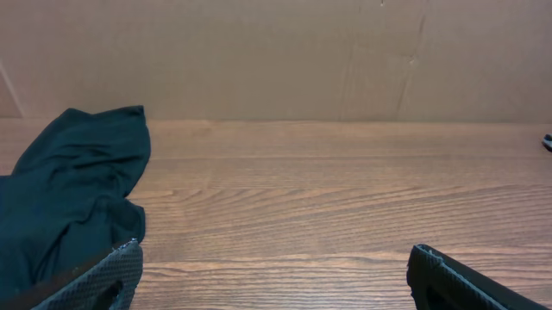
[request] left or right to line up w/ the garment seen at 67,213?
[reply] Left
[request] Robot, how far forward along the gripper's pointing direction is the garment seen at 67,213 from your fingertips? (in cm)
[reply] Approximately 16.6 cm
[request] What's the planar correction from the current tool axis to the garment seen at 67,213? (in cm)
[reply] 22.2 cm left and 11.3 cm down
